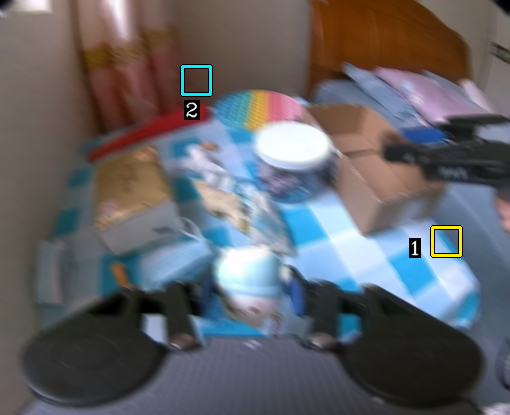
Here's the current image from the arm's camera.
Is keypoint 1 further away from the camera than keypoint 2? no
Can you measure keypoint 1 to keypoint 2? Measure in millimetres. ~1161 millimetres
